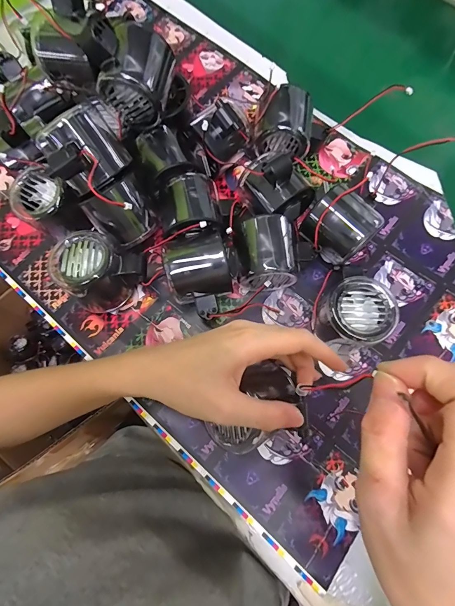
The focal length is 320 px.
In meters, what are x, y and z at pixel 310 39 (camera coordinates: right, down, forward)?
(0.202, -0.645, 0.777)

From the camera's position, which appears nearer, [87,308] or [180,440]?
[180,440]

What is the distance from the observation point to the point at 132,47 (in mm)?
257

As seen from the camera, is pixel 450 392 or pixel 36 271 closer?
pixel 450 392

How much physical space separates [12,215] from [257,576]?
1.558ft

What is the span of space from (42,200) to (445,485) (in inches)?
13.73

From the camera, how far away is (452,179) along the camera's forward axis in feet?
2.012

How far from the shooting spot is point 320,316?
0.282 m

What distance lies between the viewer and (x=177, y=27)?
1.304 feet

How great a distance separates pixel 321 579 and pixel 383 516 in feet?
0.503

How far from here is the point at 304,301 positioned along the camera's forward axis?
311 mm

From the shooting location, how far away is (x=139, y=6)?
0.407 metres

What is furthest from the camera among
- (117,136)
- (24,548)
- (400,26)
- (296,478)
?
(400,26)

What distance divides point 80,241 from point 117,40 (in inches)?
6.28

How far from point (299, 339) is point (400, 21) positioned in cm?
68.5

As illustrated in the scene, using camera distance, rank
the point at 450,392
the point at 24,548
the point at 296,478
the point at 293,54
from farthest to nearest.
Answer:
1. the point at 293,54
2. the point at 296,478
3. the point at 24,548
4. the point at 450,392

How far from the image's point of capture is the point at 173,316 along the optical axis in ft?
1.006

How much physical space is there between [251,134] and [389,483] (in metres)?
0.316

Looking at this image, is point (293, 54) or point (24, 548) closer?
point (24, 548)

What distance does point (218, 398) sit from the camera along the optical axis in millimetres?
193

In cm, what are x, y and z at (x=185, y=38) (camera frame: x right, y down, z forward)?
(-5.2, -32.9, 39.5)

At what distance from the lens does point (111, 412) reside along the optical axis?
1.646 feet

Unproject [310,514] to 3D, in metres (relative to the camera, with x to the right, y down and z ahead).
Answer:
(0.066, 0.167, 0.251)
